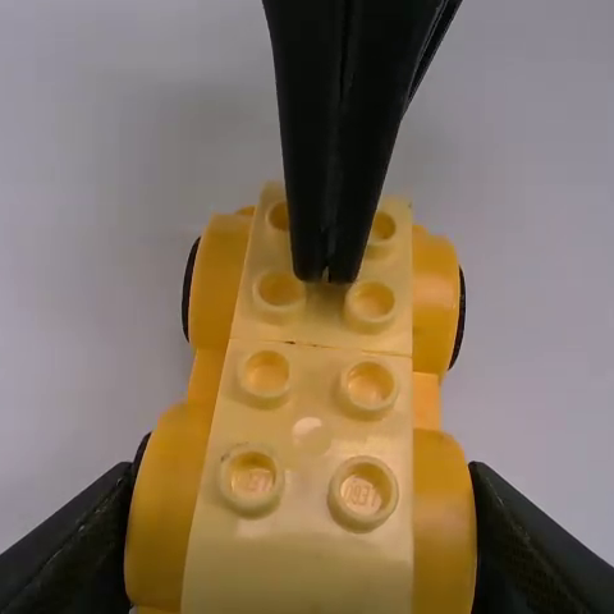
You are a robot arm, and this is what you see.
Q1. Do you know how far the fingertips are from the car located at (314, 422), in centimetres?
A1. 2.6 centimetres

